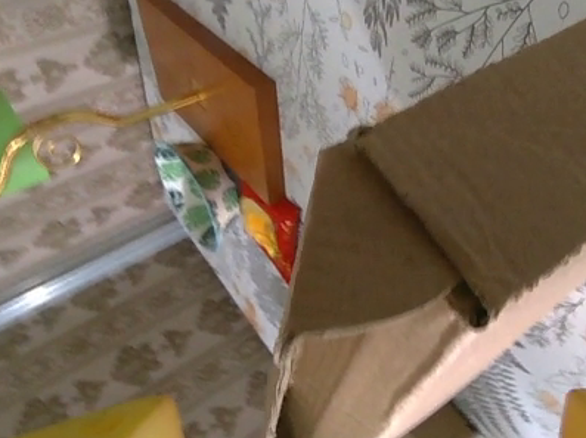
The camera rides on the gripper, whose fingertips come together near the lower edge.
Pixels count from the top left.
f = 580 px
<question>how much up/down does the arm need to go, in the tool frame, to face the box at column 554, row 129 straight on
Report lengths in cm. Round it. Just the number. Positive means up.</question>
<answer>+4</answer>
<question>How much more must the gripper move forward for its fingers to be level with the box at column 554, row 129, in cm? Round it. Just the number.</question>
<answer>4</answer>
